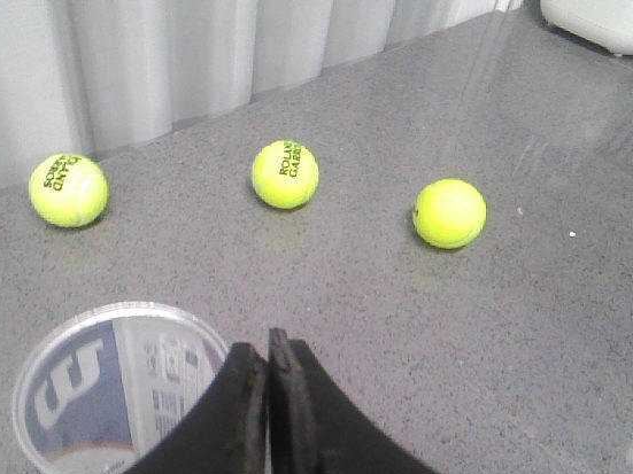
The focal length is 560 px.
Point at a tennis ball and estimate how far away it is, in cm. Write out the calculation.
Location: (67, 186)
Endpoints: (29, 189), (108, 189)
Span in pixels = 108 - 29 = 79 px
True span ≈ 6.7 cm
Depth = focal length * true span / span in pixels = 560 * 6.7 / 79 = 47.5 cm
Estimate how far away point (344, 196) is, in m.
0.600
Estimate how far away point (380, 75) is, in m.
0.795
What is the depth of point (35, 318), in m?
0.462
